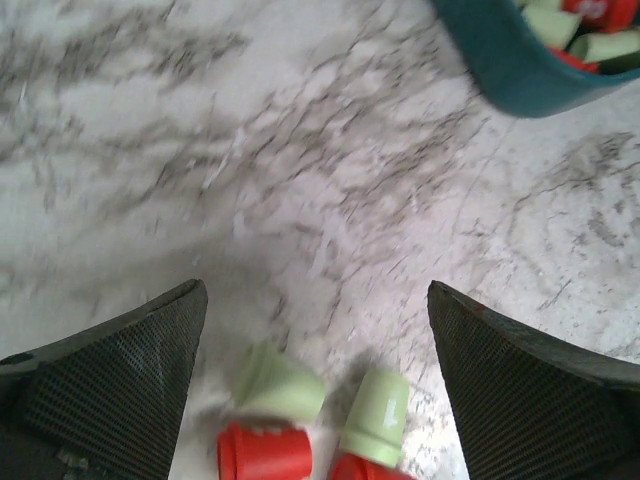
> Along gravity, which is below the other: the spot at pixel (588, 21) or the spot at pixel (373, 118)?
spot at pixel (373, 118)
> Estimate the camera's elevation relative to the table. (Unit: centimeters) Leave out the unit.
23.0
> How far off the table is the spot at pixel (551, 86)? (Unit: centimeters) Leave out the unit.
4.8
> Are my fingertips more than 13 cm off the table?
No
